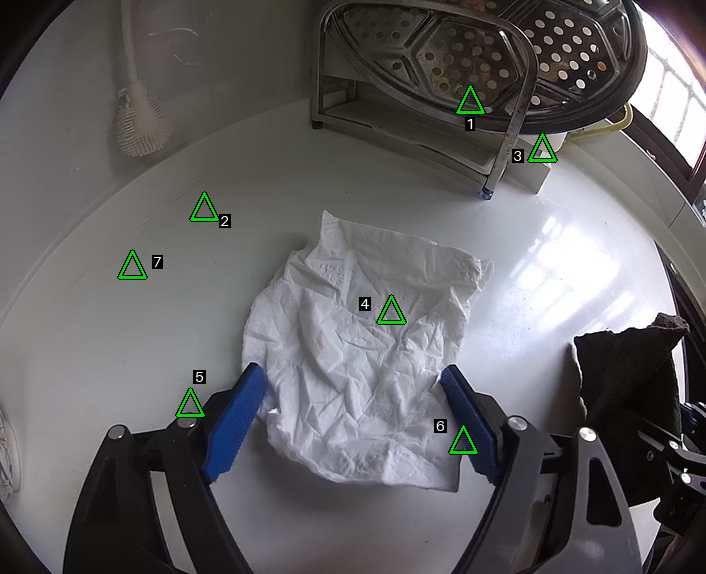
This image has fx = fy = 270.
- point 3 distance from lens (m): 0.16
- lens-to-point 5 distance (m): 0.11
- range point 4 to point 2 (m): 0.17
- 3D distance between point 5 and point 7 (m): 0.12
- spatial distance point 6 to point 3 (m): 0.23
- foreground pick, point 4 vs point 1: point 4
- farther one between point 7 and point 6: point 7
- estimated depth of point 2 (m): 0.19
